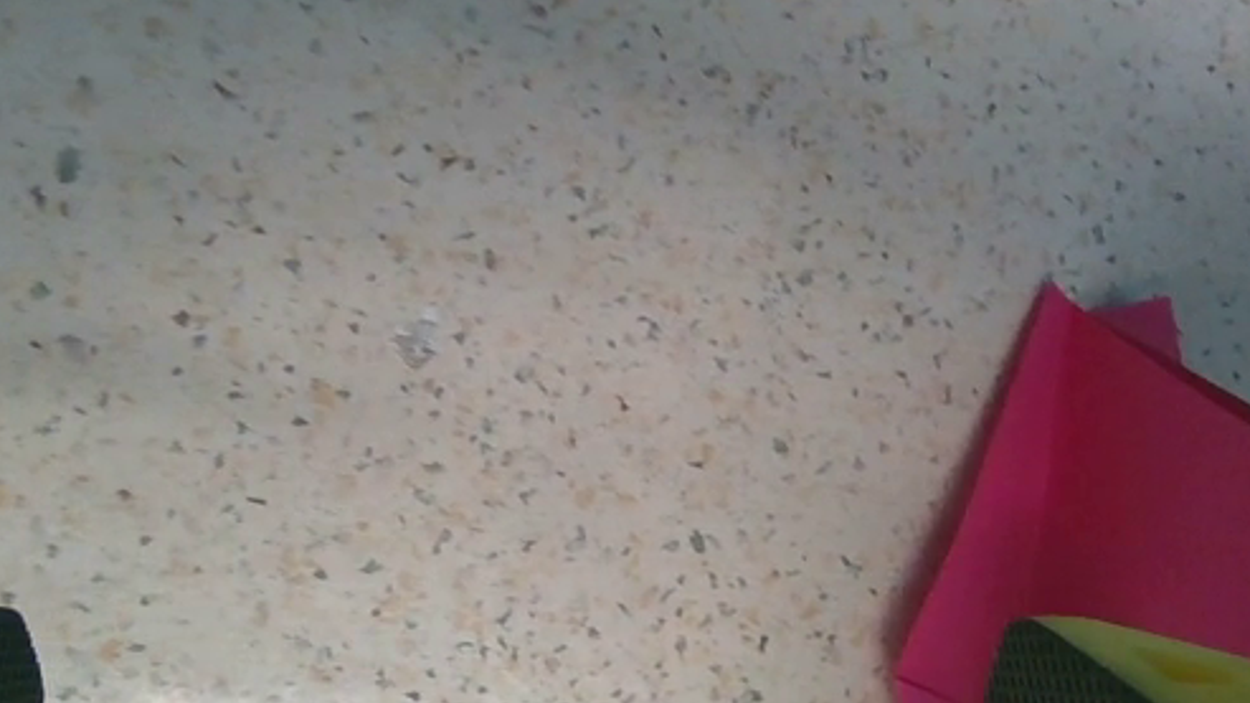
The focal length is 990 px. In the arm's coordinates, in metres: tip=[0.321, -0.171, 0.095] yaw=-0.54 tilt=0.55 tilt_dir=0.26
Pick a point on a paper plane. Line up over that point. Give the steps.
Paper plane: at (1132, 506)
Going straight down, the gripper lands at: (322, 460)
Error right in the image ≈ 0.176 m
Error up in the image ≈ -0.022 m
Image right, in the arm's axes = (cos(yaw), sin(yaw)) = (cos(-0.54), sin(-0.54)) = (0.858, -0.514)
Image up, in the arm's axes = (-sin(yaw), cos(yaw)) = (0.514, 0.858)
Move = error right × image right + error up × image up = 0.176 × (0.858, -0.514) + (-0.022) × (0.514, 0.858) = (0.140, -0.109) m
Goal = tip + move = (0.321, -0.171) + (0.140, -0.109) = (0.461, -0.280) m
Length of the move = √(0.140² + (-0.109)²) = 0.177 m
Lined up to begin with (within 0.02 m)? 0.177 ≥ 0.02, so no
